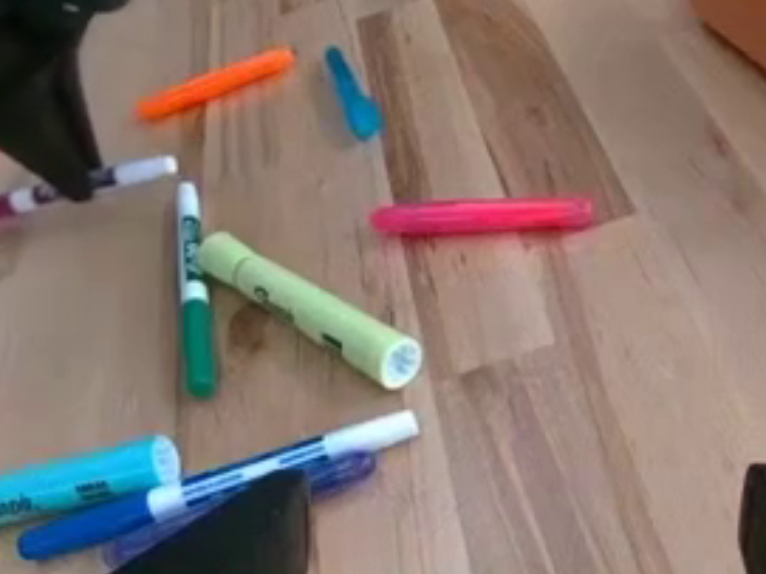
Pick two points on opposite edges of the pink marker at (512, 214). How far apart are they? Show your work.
Real size ≈ 8.6 cm
Edge pixels: (374, 221), (592, 211)
Size in pixels = √((592 − 374)² + (221 − 211)²) = 218 px
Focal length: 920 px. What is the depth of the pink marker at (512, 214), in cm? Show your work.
Distance from the camera = focal length × real size / size in pixels = 920 × 8.6 / 218 = 36.3 cm
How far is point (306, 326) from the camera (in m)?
0.331
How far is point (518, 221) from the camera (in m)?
0.346
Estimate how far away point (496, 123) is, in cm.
40.4
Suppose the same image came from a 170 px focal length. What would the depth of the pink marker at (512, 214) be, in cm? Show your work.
Distance from the camera = focal length × real size / size in pixels = 170 × 8.6 / 218 = 6.7 cm
